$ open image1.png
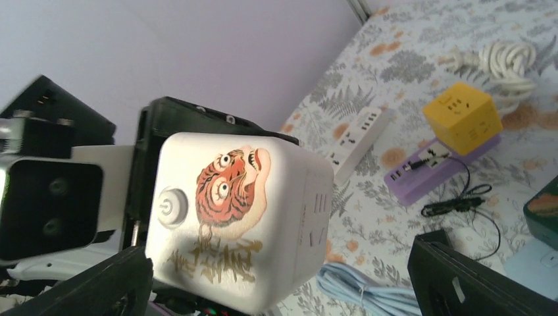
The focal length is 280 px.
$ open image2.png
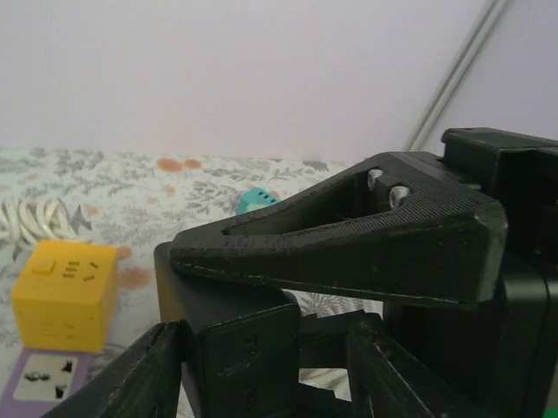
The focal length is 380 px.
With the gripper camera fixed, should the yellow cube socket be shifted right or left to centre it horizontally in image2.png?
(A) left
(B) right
B
